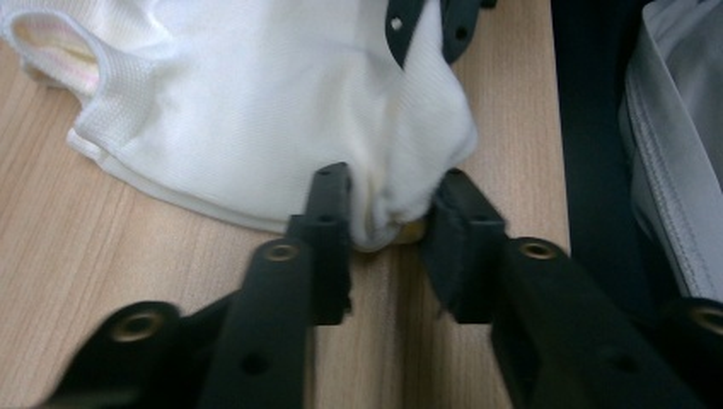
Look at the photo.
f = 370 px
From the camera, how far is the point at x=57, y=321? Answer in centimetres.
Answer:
10.8 cm
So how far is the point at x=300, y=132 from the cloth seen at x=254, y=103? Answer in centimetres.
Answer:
1.9 cm
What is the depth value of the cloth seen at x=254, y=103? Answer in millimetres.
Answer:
114 mm
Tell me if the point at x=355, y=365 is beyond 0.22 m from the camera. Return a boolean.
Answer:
false
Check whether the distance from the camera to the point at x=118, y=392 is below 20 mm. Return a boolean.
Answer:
false
